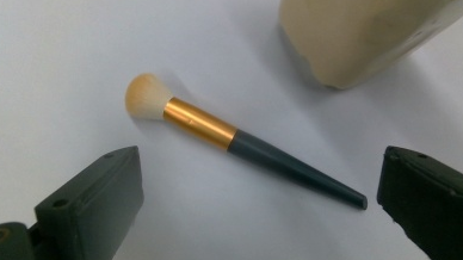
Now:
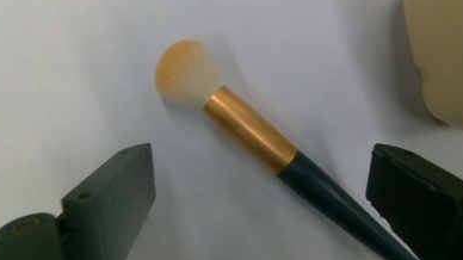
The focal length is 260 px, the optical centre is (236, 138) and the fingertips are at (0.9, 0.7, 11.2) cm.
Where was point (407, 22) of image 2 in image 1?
[286, 32]
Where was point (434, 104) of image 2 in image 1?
[320, 75]
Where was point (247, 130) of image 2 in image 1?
[197, 121]
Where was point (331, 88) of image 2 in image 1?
[253, 85]
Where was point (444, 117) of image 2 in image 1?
[330, 81]
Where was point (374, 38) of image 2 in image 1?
[271, 48]
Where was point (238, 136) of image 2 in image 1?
[191, 128]
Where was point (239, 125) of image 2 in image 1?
[190, 119]
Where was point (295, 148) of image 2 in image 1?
[235, 127]
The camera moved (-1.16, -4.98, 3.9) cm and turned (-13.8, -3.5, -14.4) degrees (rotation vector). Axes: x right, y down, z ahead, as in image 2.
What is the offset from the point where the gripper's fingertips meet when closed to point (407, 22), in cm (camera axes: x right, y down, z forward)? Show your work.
Match in image 1: (286, 32)
Lens distortion: small
With the camera's turn undone = (286, 32) rotated by (13.8, 3.5, 14.4) degrees = (348, -31)
Parallax in x = 348 - 407 = -59 px
Pixels from centre = 348 - 236 = 112 px
Depth = (focal length · move right - pixels from centre · move ahead) / parallax = (260 · (-1.16) - 112 · 3.9) / (-59) = (-301.6 - 436.8) / (-59) = -738.4 / (-59) = 12.5 cm
Right of the camera = (x - centre x) · depth / focal length = (407 - 236) · 12.5 / 260 = 8.2 cm
Down from the camera = (y - centre y) · depth / focal length = (22 - 138) · 12.5 / 260 = -5.6 cm
Offset = (right, down, depth) - fingertips = (8.2, -5.6, 12.5) - (0.9, 0.7, 11.2) = (7.3, -6.3, 1.3) cm
Is that point where the fingertips would close? no
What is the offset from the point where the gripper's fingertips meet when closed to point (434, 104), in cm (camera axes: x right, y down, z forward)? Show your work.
Match in image 1: (320, 75)
Lens distortion: small
With the camera's turn undone = (320, 75) rotated by (13.8, 3.5, 14.4) degrees = (369, 30)
Parallax in y = 30 - 104 = -74 px
Pixels from centre = 30 - 138 = -108 px
Depth = (focal length · move down - pixels from centre · move ahead) / parallax = (260 · (-4.98) - (-108) · 3.9) / (-74) = (-1294.8 - (-421.2)) / (-74) = -873.6 / (-74) = 11.8 cm
Right of the camera = (x - centre x) · depth / focal length = (434 - 236) · 11.8 / 260 = 9.0 cm
Down from the camera = (y - centre y) · depth / focal length = (104 - 138) · 11.8 / 260 = -1.5 cm
Offset = (right, down, depth) - fingertips = (9.0, -1.5, 11.8) - (0.9, 0.7, 11.2) = (8.1, -2.2, 0.6) cm
Is that point where the fingertips would close? no
